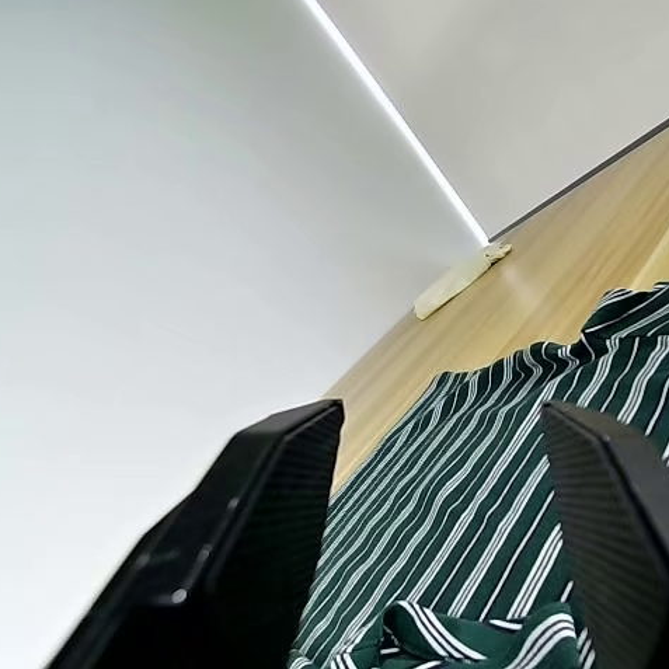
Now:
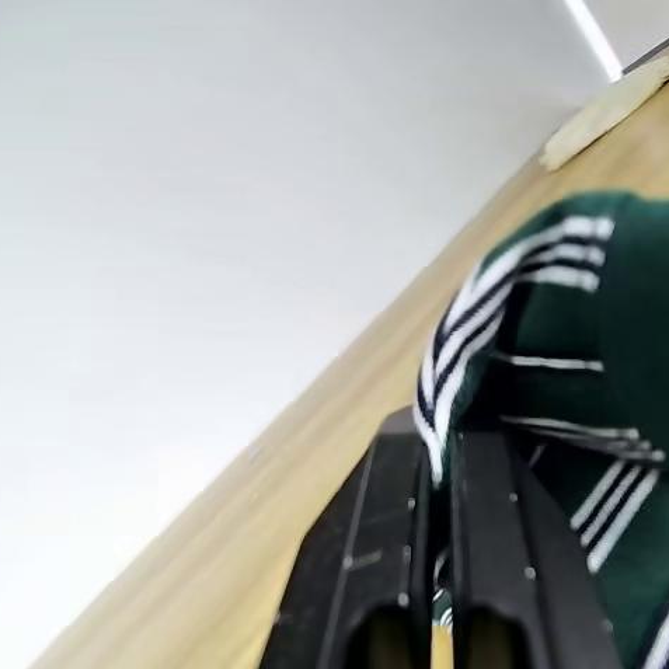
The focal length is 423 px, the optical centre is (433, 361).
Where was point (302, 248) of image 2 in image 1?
[183, 372]
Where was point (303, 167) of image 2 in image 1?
[191, 306]
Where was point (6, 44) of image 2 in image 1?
out of view
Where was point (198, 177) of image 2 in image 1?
[89, 316]
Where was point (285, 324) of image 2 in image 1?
[159, 440]
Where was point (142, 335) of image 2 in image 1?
[12, 455]
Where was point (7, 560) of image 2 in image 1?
out of view
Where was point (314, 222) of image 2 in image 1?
[197, 350]
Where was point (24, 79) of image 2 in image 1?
out of view
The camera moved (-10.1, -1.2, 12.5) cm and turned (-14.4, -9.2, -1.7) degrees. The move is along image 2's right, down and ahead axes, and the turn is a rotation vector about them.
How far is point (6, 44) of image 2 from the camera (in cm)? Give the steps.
In image 1: out of view, so can't triangulate
Depth: about 43.0 cm
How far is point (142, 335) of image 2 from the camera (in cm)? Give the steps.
In image 1: (12, 455)
Lens distortion: small
Without the rotation = (12, 455) rotated by (14.4, 9.2, 1.7) degrees = (134, 332)
Disparity in x = 134 - 142 = -8 px, too small to triangulate
Depth: about 49.7 cm
